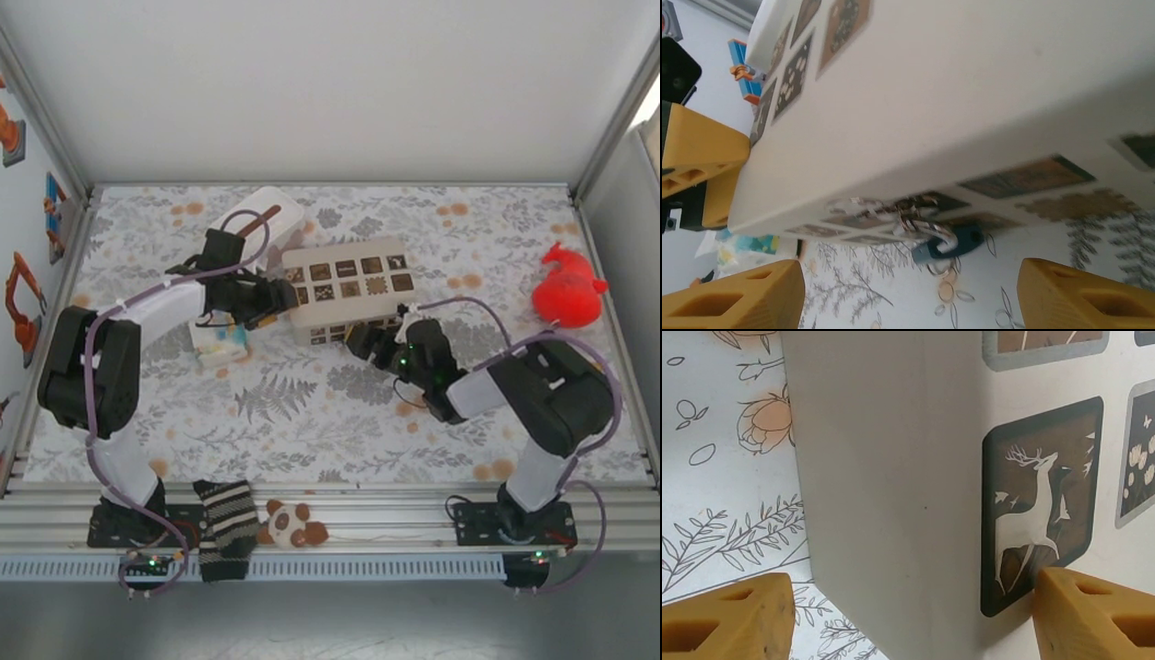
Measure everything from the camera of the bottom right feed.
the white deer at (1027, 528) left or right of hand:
right
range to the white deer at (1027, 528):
8 centimeters
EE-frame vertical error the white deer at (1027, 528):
2 centimeters up
